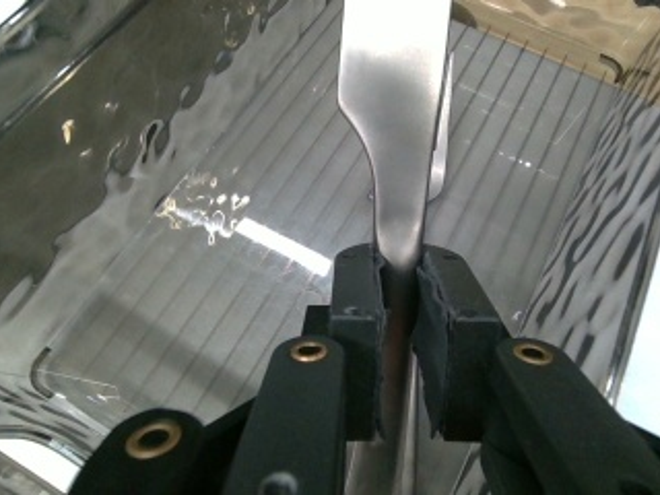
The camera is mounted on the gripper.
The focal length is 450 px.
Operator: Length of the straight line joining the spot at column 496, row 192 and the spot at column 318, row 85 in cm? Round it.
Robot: 10 cm
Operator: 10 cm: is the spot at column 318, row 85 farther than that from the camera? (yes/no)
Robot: yes
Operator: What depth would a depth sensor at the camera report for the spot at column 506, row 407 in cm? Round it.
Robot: 6 cm
